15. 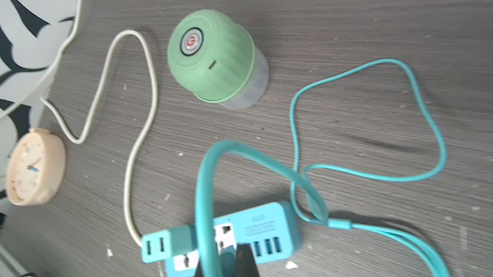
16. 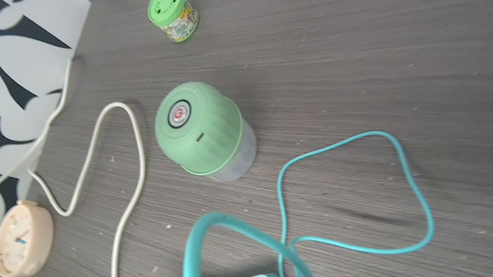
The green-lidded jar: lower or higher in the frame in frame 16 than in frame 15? lower
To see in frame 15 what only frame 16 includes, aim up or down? up
